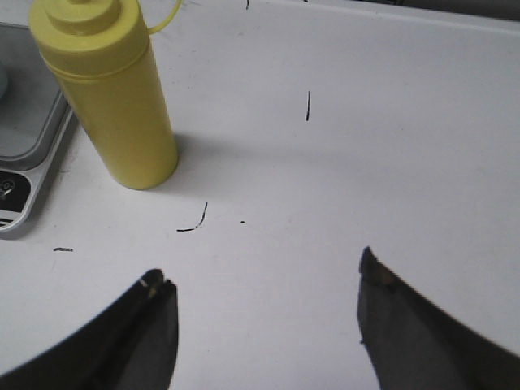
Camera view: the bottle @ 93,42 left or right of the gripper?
Left
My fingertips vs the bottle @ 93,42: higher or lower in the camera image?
Lower
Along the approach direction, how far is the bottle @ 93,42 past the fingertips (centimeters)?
About 13 centimeters
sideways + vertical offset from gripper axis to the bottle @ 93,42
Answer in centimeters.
Left by 9 centimeters / up by 7 centimeters
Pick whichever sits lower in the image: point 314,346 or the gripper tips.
Point 314,346
